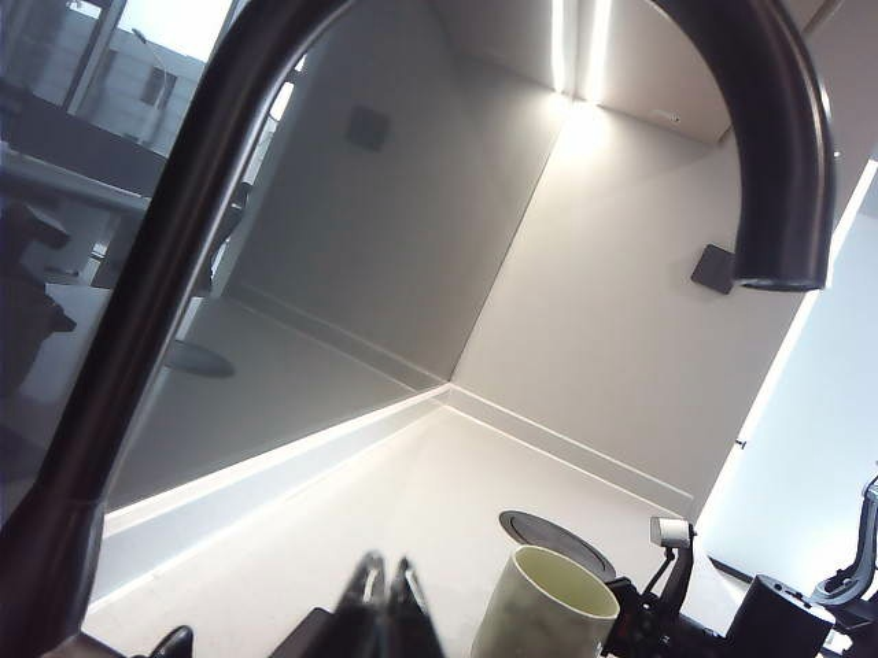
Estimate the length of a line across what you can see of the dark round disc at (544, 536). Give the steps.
True size ≈ 16.4 cm
Edges: (499, 516), (613, 568)
Size in pixels = √((613 - 499)² + (568 - 516)²) = 125 px
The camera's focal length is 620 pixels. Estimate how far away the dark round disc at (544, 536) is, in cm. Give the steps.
Depth = focal length · true size / size in pixels = 620 · 16.4 / 125 = 81.3 cm
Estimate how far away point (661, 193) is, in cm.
134.2
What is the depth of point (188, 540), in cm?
46.8
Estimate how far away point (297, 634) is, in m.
0.43
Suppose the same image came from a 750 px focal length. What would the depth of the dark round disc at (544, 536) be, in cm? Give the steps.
Depth = focal length · true size / size in pixels = 750 · 16.4 / 125 = 98.4 cm
